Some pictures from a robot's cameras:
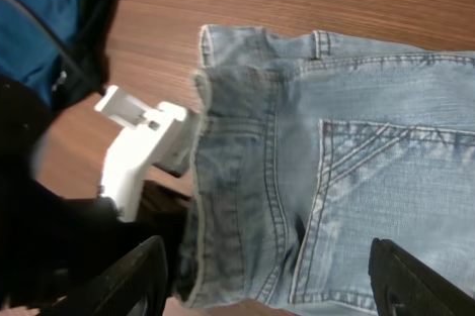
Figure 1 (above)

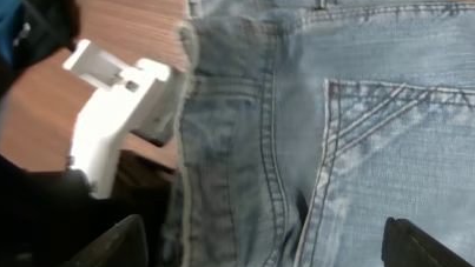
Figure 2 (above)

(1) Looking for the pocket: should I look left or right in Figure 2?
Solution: right
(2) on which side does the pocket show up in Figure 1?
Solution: right
